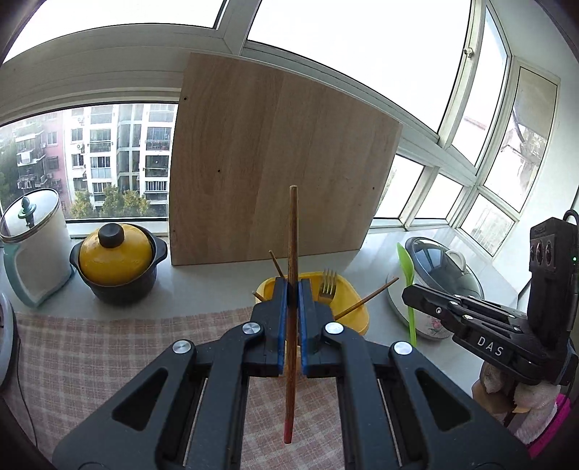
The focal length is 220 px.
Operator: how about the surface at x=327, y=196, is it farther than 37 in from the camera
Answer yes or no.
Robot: no
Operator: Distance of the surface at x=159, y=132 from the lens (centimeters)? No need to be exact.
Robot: 39 cm
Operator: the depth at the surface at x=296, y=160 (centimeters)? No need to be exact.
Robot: 44 cm
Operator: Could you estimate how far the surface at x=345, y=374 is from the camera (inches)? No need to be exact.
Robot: 2 in
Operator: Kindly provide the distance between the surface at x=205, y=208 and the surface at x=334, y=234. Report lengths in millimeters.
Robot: 351 mm
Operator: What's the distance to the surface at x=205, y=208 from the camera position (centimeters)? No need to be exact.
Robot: 40 cm
